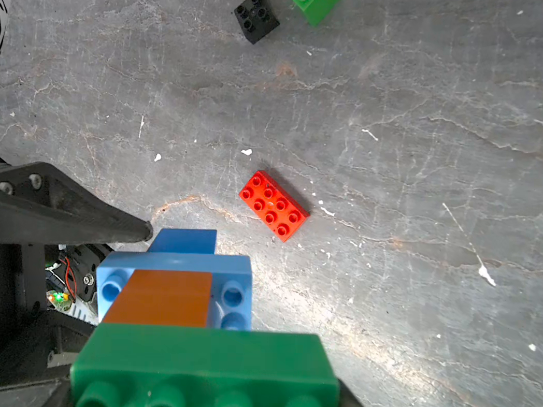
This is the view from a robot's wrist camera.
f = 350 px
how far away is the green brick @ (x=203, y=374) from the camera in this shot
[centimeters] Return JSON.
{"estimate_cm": 7.9}
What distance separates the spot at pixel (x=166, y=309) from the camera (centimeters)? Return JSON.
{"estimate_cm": 10.7}
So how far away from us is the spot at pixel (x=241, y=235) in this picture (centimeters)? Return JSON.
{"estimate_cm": 37.6}
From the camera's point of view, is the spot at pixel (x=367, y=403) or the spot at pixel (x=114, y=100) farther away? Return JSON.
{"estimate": "spot at pixel (x=114, y=100)"}
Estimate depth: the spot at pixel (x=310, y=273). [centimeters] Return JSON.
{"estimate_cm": 35.6}
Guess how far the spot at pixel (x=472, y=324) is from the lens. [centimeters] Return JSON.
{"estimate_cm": 31.7}
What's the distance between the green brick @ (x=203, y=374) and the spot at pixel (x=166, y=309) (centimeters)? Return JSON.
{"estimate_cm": 3.3}
